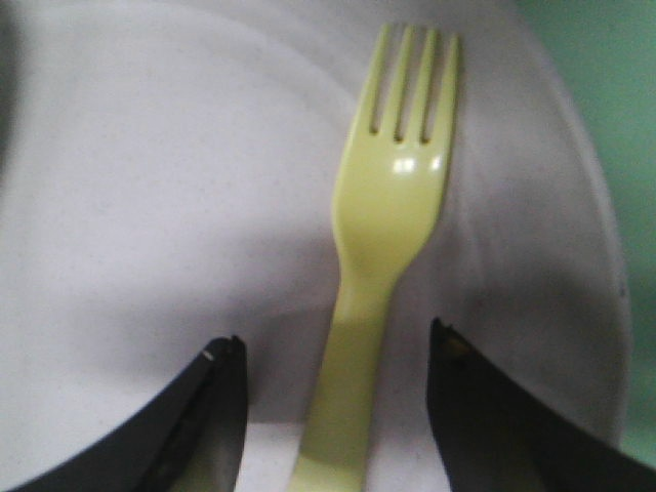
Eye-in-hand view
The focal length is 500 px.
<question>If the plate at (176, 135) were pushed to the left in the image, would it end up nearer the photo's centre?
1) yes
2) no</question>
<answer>2</answer>
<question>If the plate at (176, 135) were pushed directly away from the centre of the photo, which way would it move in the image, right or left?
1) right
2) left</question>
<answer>2</answer>
